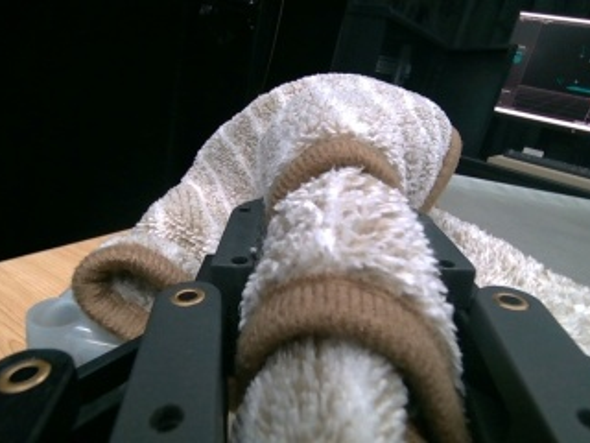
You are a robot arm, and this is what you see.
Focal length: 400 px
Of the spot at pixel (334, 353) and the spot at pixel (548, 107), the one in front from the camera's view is the spot at pixel (334, 353).
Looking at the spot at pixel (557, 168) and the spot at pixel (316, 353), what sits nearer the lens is the spot at pixel (316, 353).
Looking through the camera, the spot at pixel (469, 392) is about 6.7 centimeters away.
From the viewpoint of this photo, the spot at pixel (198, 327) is 6.7 centimeters away.
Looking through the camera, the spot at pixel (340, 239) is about 7.3 centimeters away.
